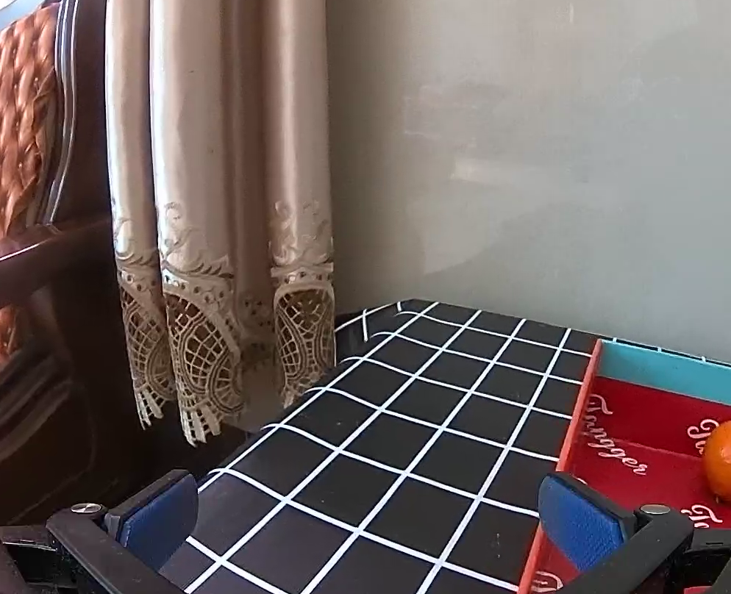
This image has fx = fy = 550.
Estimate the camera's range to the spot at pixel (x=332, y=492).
0.249m
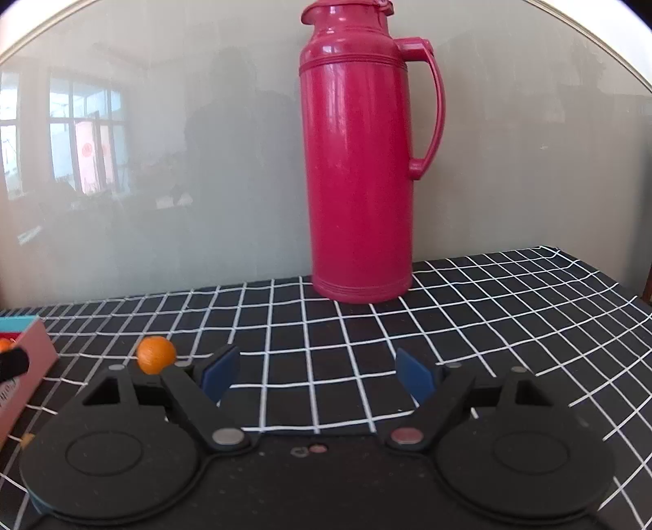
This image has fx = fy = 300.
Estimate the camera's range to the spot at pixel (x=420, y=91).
0.373m
